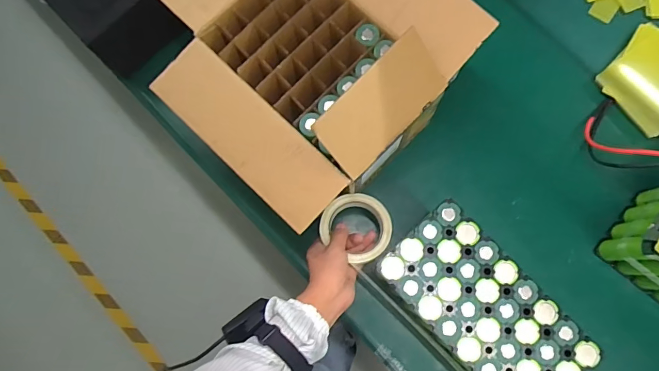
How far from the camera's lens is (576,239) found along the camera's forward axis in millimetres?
627

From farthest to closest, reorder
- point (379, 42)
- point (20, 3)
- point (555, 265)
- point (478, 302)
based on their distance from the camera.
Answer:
point (20, 3) → point (555, 265) → point (379, 42) → point (478, 302)

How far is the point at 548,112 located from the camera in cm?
66.9

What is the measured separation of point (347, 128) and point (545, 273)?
40.0 cm

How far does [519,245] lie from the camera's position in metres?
0.634

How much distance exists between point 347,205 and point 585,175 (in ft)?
1.306

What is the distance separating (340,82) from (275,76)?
93mm

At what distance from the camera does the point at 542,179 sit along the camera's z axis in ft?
2.146

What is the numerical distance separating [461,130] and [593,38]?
0.924ft

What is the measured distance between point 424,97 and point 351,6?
16.9cm

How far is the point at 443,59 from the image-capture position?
54.1 centimetres

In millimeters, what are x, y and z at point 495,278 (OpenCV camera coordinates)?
(212, 118, 502)

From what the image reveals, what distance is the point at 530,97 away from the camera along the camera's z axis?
26.62 inches

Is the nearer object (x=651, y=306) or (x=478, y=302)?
(x=478, y=302)

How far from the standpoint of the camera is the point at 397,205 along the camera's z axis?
0.667 meters

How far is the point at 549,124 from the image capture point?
0.666 meters

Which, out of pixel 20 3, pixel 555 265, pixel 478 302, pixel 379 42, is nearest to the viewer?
pixel 478 302

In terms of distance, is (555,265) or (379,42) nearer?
(379,42)

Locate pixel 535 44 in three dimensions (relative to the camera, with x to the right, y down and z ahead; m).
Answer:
(0.354, -0.239, 0.693)

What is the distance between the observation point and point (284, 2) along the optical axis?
603 millimetres

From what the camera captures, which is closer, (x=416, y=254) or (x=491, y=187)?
(x=416, y=254)

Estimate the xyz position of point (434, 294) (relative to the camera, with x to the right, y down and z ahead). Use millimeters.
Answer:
(135, 139, 504)

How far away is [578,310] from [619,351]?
0.272 ft
